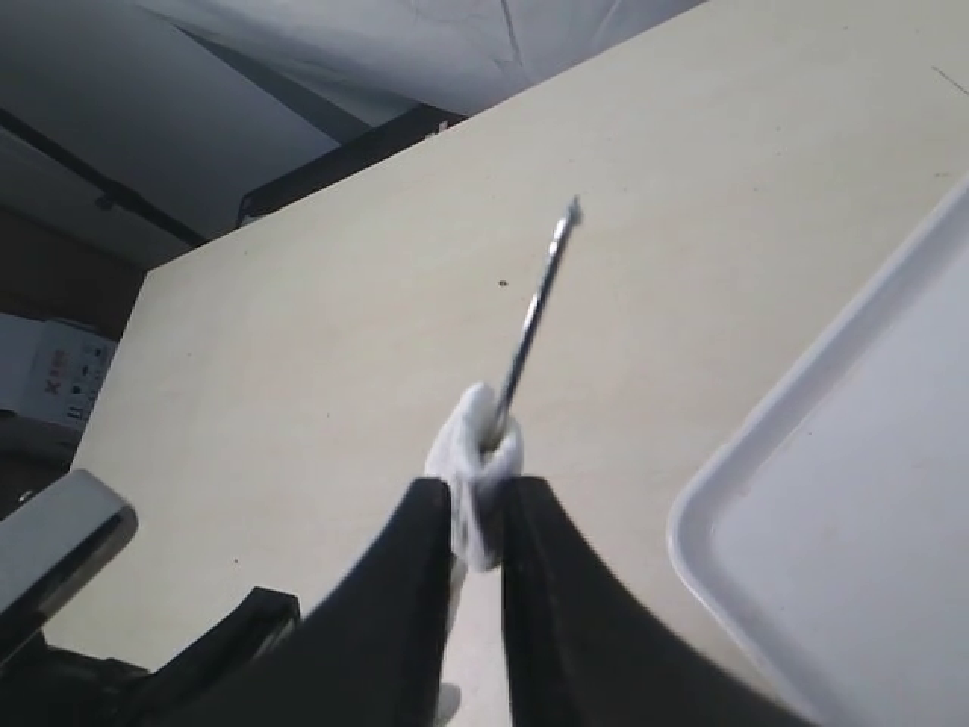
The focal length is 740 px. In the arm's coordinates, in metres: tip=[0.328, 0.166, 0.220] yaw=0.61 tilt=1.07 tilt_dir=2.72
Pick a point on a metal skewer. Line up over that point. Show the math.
Metal skewer: at (573, 205)
Where the gripper would land: (910, 653)
Offset right in the picture ≈ -0.141 m
Offset up in the picture ≈ 0.283 m
Picture right, in the arm's axes = (cos(yaw), sin(yaw)) = (cos(0.61), sin(0.61)) = (0.820, 0.573)
Picture up, in the arm's axes = (-sin(yaw), cos(yaw)) = (-0.573, 0.820)
Move = offset right · picture right + offset up · picture up = -0.141 · (0.820, 0.573) + 0.283 · (-0.573, 0.820) = (-0.278, 0.151) m
Target = tip + move = (0.328, 0.166) + (-0.278, 0.151) = (0.050, 0.317) m
Length of the move = √((-0.278)² + 0.151²) = 0.316 m
Already lined up (within 0.02 m)? 0.316 ≥ 0.02, so no
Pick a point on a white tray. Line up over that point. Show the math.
White tray: at (819, 536)
Where the gripper would land: (910, 653)
Offset right in the picture ≈ -0.024 m
Offset up in the picture ≈ 0.046 m
Picture right, in the arm's axes = (cos(yaw), sin(yaw)) = (cos(0.61), sin(0.61)) = (0.820, 0.573)
Picture up, in the arm's axes = (-sin(yaw), cos(yaw)) = (-0.573, 0.820)
Move = offset right · picture right + offset up · picture up = -0.024 · (0.820, 0.573) + 0.046 · (-0.573, 0.820) = (-0.046, 0.024) m
Target = tip + move = (0.328, 0.166) + (-0.046, 0.024) = (0.282, 0.190) m
Length of the move = √((-0.046)² + 0.024²) = 0.052 m
Already lined up (within 0.02 m)? 0.052 ≥ 0.02, so no
